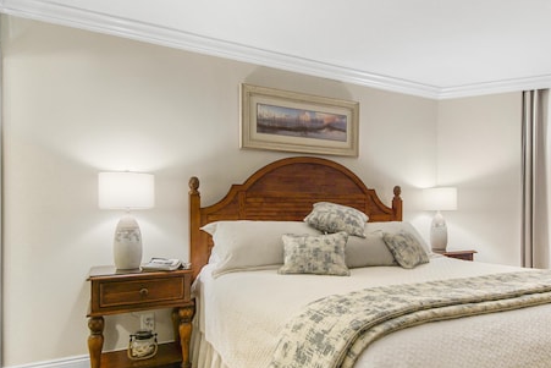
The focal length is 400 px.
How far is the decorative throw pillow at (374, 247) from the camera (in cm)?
267.2
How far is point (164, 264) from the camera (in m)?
2.523
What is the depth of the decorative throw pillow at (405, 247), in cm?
272.6
